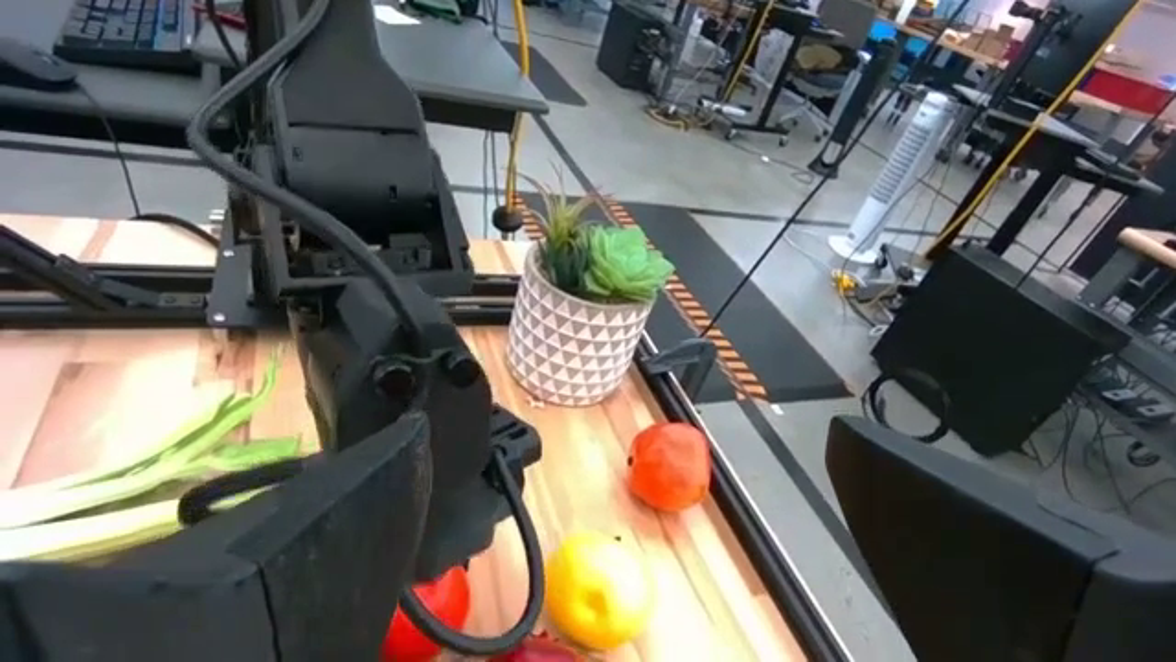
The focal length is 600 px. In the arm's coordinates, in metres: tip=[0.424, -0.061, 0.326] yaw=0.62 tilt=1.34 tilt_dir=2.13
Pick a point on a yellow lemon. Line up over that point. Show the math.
Yellow lemon: at (598, 576)
Going straight down, the gripper lands: below the image
Gap right in the image ≈ 0.065 m
Gap up in the image ≈ 0.154 m
Image right, in the arm's axes = (cos(yaw), sin(yaw)) = (cos(0.62), sin(0.62)) = (0.814, 0.581)
Image up, in the arm's axes = (-sin(yaw), cos(yaw)) = (-0.581, 0.814)
Move = gap right × image right + gap up × image up = 0.065 × (0.814, 0.581) + 0.154 × (-0.581, 0.814) = (-0.037, 0.163) m
New position = tip + move = (0.424, -0.061) + (-0.037, 0.163) = (0.387, 0.102) m
Length of the move = √((-0.037)² + 0.163²) = 0.167 m
Lined up already (within 0.02 m)? 0.167 ≥ 0.02, so no
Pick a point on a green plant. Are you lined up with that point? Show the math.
Green plant: at (631, 269)
Going straight down, the gripper lands: below the image
Gap right in the image ≈ 0.074 m
Gap up in the image ≈ 0.394 m
Image right, in the arm's axes = (cos(yaw), sin(yaw)) = (cos(0.62), sin(0.62)) = (0.814, 0.581)
Image up, in the arm's axes = (-sin(yaw), cos(yaw)) = (-0.581, 0.814)
Move = gap right × image right + gap up × image up = 0.074 × (0.814, 0.581) + 0.394 × (-0.581, 0.814) = (-0.169, 0.364) m
New position = tip + move = (0.424, -0.061) + (-0.169, 0.364) = (0.255, 0.303) m
Length of the move = √((-0.169)² + 0.364²) = 0.401 m
Lined up (within 0.02 m)? 0.401 ≥ 0.02, so no
